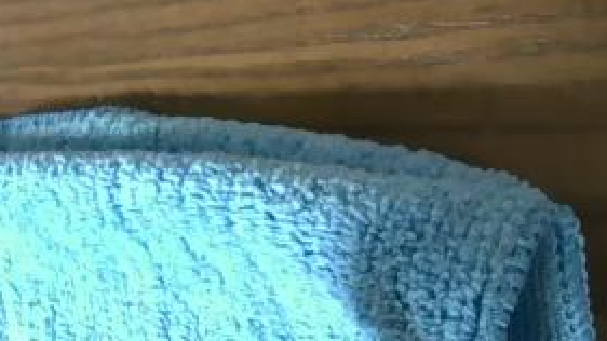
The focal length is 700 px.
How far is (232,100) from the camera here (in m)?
0.180

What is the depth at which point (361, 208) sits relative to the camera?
13.0 cm

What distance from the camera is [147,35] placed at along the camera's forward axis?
196 millimetres

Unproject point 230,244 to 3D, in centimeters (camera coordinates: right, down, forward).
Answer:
(-1.5, 1.6, 15.0)

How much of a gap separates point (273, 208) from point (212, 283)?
3.0 centimetres

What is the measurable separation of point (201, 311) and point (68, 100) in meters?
0.085

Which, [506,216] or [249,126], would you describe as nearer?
[506,216]

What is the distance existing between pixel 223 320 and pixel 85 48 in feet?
0.307

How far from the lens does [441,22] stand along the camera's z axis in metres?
0.146

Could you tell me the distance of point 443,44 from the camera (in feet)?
0.477

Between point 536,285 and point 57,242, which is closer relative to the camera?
point 536,285

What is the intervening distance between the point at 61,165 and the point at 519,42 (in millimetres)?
111

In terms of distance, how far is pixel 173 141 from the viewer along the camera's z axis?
17.8 cm

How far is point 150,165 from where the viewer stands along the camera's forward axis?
0.159 meters

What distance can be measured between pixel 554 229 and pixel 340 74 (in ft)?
0.214

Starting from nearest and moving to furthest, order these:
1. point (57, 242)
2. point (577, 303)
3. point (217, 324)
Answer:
point (577, 303), point (217, 324), point (57, 242)

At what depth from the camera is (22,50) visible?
0.227 m

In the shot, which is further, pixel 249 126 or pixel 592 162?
pixel 249 126

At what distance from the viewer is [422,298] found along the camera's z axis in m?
0.125

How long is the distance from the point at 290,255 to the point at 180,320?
0.044 m

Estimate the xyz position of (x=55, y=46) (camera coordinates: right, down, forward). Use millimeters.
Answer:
(-70, -35, 218)

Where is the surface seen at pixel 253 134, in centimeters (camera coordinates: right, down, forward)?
(-1.1, -0.8, 16.6)

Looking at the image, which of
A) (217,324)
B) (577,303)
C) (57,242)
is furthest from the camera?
(57,242)
